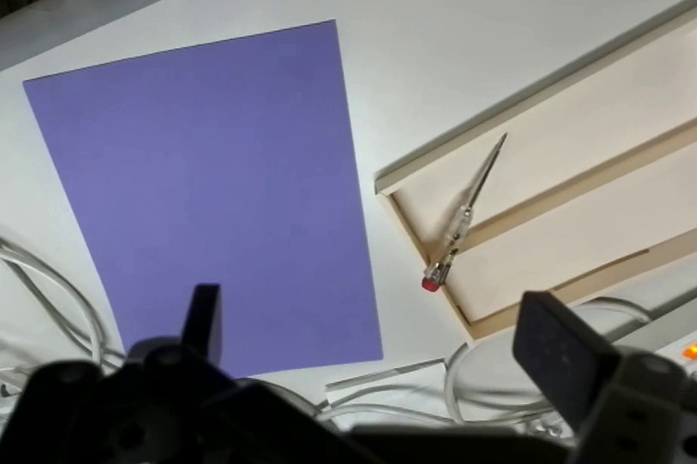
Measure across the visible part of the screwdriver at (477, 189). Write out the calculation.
Physical size: about 14.1 cm
Edge pixels: (427, 290), (506, 133)
Size in pixels = sqrt((506 - 427)^2 + (290 - 133)^2) = 176 px
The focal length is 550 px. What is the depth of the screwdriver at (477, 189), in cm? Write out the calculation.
Distance = focal length * physical size / size in pixels = 550 * 14.1 / 176 = 44.1 cm
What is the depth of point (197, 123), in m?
0.458
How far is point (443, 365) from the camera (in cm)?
55.3
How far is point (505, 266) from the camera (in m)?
0.494
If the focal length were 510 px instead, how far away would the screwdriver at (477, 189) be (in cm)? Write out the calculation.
Distance = focal length * physical size / size in pixels = 510 * 14.1 / 176 = 40.9 cm
